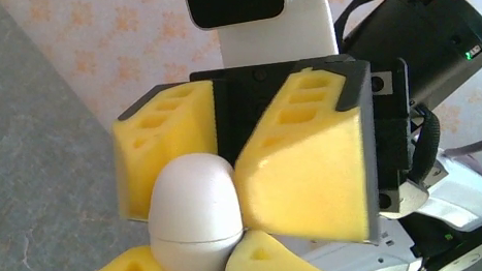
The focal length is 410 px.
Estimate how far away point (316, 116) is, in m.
0.104
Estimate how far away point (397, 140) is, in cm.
15.2
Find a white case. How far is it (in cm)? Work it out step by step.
Location: (194, 204)
Edge pixels: (156, 260), (231, 252)
Size in the image = sqrt((231 - 156)^2 + (260 - 252)^2) = 75 px
Actual size ≈ 1.5 cm
Distance from the camera = focal length * actual size / size in the image = 410 * 1.5 / 75 = 8.2 cm
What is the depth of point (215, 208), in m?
0.083
